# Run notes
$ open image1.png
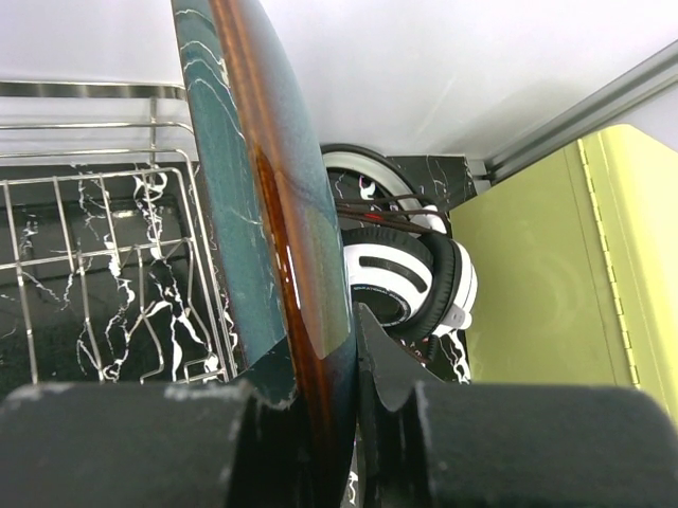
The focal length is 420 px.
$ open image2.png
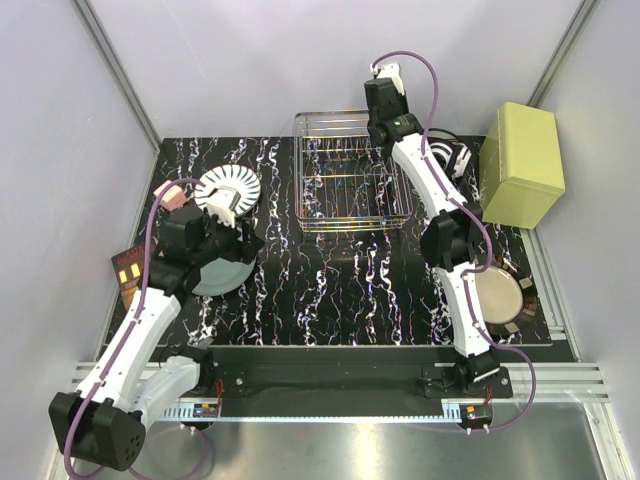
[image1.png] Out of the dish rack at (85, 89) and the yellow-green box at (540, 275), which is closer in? The dish rack sits closer.
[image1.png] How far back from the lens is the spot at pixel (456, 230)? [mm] Roughly 483 millimetres from the viewpoint.
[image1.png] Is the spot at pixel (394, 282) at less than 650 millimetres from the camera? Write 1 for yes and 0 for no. 1
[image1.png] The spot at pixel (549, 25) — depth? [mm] I'd say 310 millimetres.
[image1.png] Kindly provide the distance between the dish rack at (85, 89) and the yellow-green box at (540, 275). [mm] Roughly 382 millimetres.
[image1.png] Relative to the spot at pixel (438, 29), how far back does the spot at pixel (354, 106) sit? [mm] Close to 73 millimetres.
